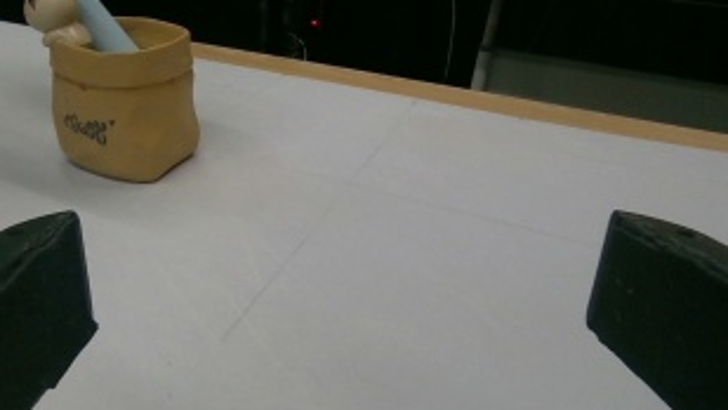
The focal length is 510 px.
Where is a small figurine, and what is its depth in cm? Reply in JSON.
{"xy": [53, 5], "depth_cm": 25.9}
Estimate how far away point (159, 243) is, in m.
0.251
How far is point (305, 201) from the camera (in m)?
0.285
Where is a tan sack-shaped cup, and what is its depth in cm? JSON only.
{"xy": [126, 114], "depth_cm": 27.2}
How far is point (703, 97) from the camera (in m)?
1.375
